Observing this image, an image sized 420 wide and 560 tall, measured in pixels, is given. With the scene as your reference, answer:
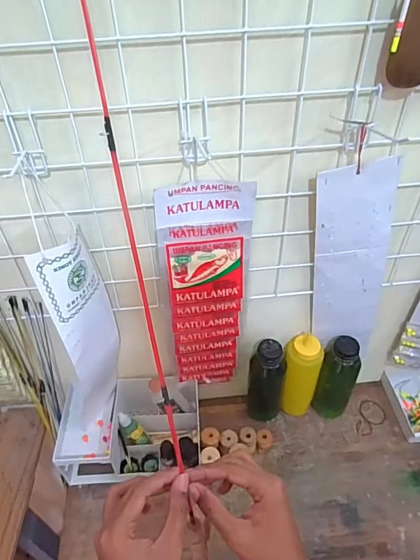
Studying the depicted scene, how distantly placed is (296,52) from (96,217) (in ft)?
0.933

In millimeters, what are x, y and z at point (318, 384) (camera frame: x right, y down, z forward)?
(190, 184, 728)

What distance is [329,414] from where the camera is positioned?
0.777m

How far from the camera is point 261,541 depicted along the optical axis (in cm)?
36.8

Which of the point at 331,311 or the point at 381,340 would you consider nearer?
the point at 331,311

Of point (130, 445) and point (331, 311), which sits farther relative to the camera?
point (130, 445)

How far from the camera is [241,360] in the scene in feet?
2.349

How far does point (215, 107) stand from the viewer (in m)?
0.434

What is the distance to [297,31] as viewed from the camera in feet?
1.272

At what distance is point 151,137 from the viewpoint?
0.447 meters

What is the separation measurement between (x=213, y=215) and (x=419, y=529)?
585mm

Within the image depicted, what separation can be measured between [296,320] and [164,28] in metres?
0.477

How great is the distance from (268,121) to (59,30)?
0.219 m

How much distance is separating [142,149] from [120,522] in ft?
1.201

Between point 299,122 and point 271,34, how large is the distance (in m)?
0.092

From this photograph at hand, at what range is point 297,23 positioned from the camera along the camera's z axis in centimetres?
38.2

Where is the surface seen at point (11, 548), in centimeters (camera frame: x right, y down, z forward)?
(-27.6, 37.3, 57.0)

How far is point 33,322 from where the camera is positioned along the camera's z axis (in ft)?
1.980

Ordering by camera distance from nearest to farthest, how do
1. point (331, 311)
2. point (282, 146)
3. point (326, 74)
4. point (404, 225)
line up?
point (326, 74), point (282, 146), point (404, 225), point (331, 311)

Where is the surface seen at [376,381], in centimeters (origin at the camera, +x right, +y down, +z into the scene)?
(33.0, 20.2, 82.4)

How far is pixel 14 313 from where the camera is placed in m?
0.589

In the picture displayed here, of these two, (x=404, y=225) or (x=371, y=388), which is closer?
(x=404, y=225)

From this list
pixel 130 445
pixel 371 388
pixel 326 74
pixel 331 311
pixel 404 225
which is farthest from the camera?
pixel 371 388
